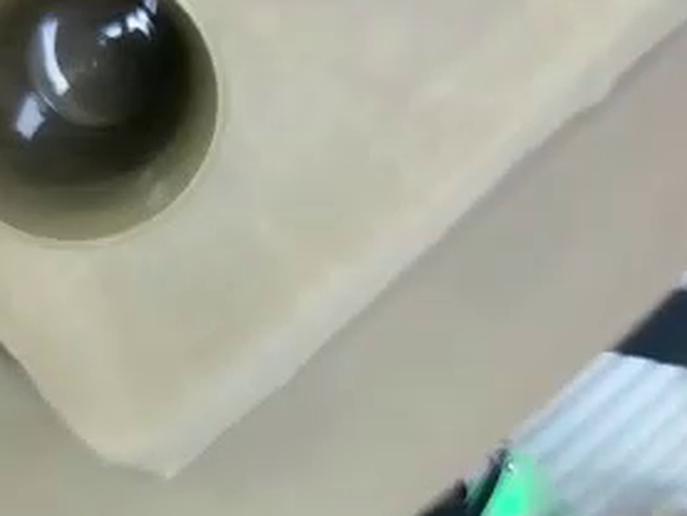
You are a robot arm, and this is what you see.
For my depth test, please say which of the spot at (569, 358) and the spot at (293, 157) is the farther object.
The spot at (569, 358).
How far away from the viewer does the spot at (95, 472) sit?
44.9 cm.
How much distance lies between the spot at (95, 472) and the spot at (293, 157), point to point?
19.5 cm.
